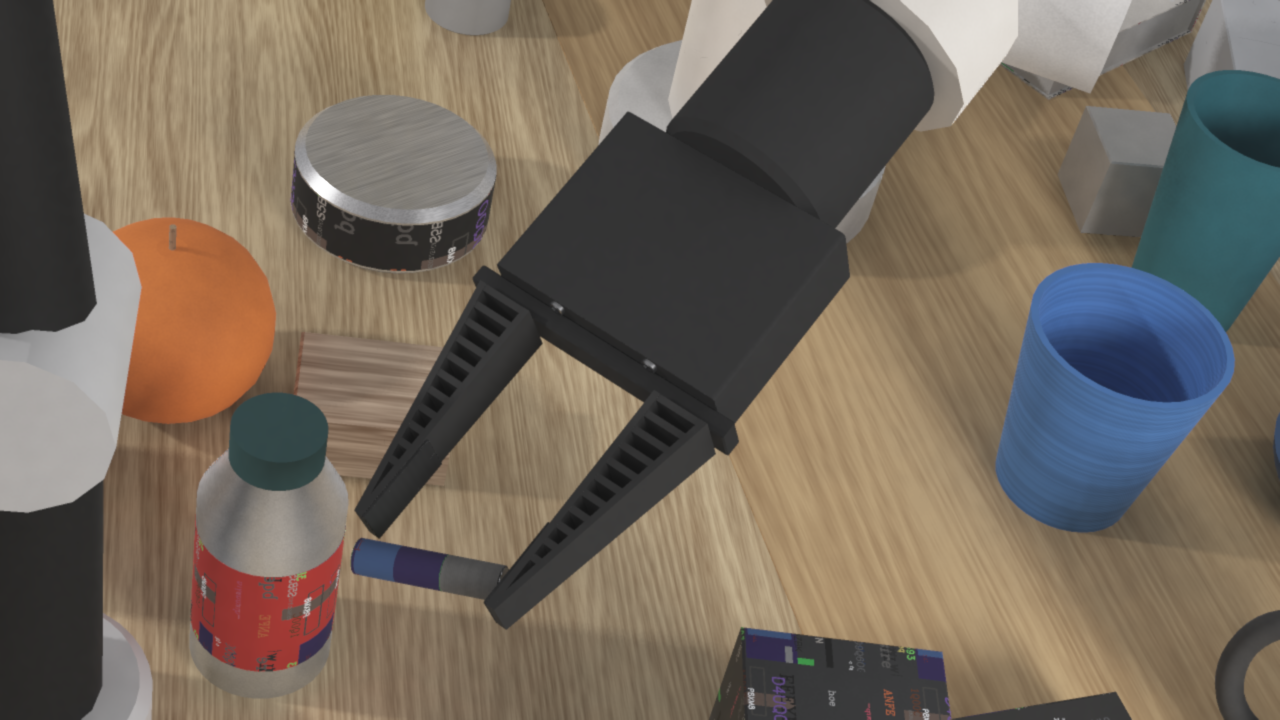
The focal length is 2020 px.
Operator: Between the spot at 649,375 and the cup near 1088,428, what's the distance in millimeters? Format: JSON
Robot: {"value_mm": 249}
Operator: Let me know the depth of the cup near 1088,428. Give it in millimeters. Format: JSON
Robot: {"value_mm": 759}
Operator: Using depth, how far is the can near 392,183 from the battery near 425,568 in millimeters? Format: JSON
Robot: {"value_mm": 305}
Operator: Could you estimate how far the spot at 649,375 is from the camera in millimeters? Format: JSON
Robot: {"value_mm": 574}
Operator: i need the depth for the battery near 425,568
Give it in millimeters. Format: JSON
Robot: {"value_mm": 559}
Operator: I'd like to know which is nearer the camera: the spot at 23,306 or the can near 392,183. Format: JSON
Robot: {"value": "spot at 23,306"}
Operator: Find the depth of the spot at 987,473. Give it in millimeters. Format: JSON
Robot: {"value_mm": 822}
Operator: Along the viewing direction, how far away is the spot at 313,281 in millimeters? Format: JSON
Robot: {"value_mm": 832}
